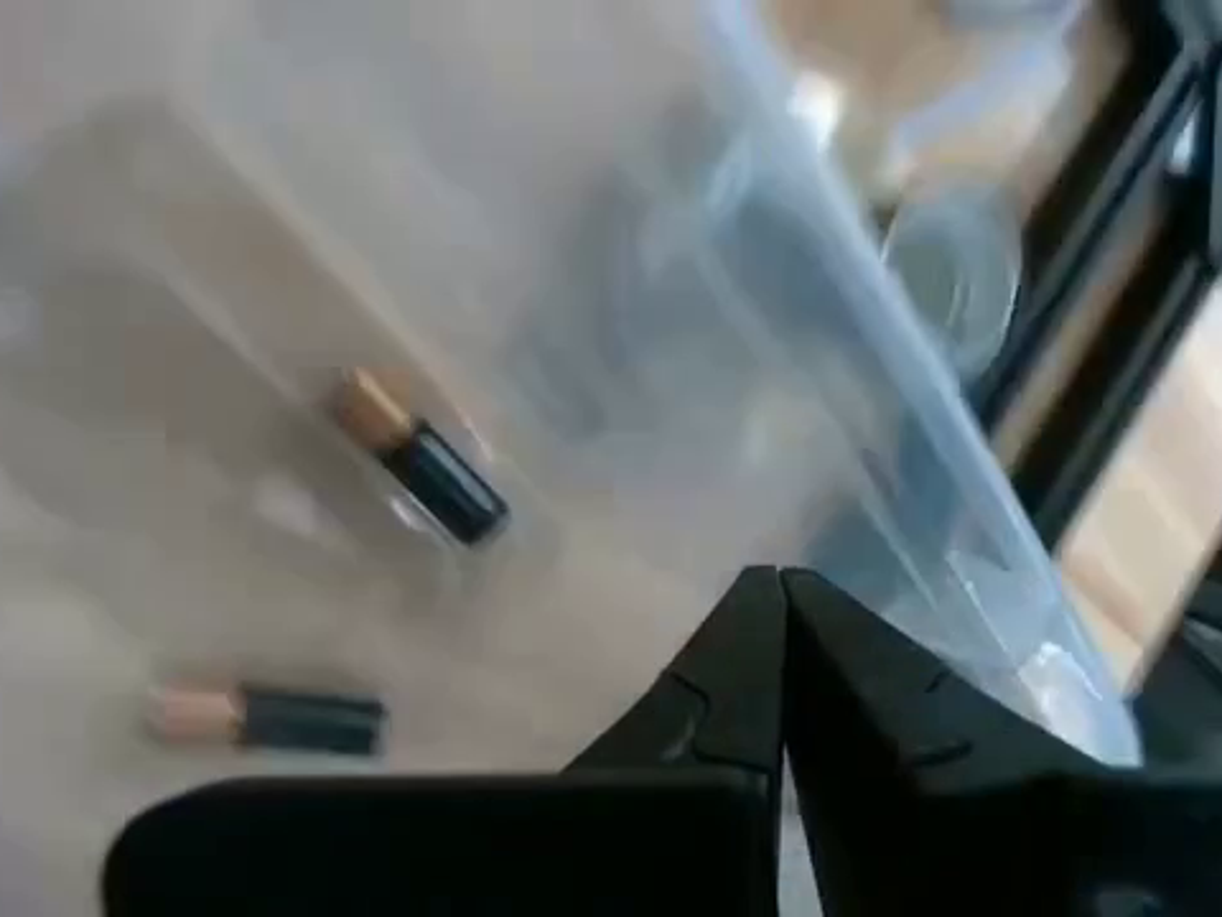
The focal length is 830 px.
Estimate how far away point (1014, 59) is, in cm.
26.9
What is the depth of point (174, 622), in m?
0.19
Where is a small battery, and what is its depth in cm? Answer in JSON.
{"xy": [398, 436], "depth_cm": 20.2}
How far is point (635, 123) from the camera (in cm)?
21.5
